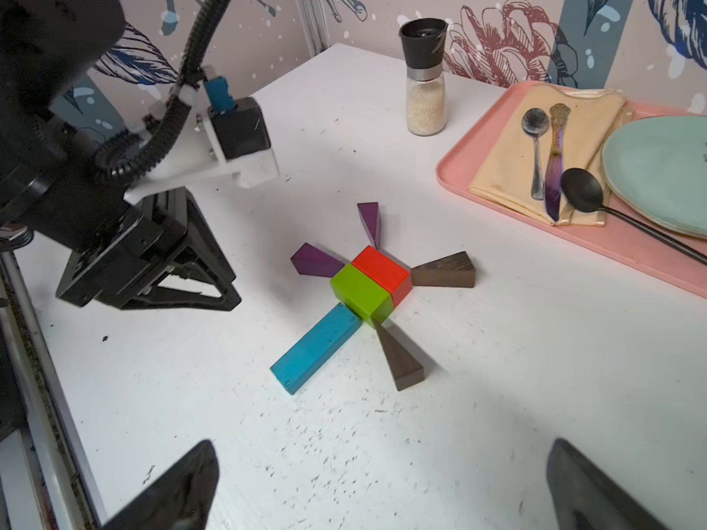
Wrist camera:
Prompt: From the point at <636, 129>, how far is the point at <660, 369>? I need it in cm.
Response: The real-world distance between the point at <636, 129> and the point at <660, 369> is approximately 29.2 cm.

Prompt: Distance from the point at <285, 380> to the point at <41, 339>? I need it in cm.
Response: The real-world distance between the point at <41, 339> and the point at <285, 380> is approximately 32.4 cm.

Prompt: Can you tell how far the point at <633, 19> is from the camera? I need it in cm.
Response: The image puts the point at <633, 19> at a depth of 39.7 cm.

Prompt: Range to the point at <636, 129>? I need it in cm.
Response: The depth of the point at <636, 129> is 38.6 cm.

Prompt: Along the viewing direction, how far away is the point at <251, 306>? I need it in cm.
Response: The camera is separated from the point at <251, 306> by 38.6 cm.

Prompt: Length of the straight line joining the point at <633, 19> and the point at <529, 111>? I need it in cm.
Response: The distance of the point at <633, 19> from the point at <529, 111> is about 15.2 cm.

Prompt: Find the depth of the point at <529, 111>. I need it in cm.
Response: The distance from the camera to the point at <529, 111> is 45.8 cm.

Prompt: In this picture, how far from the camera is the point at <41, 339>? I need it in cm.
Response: Along the camera's viewing axis, the point at <41, 339> is 42.2 cm out.

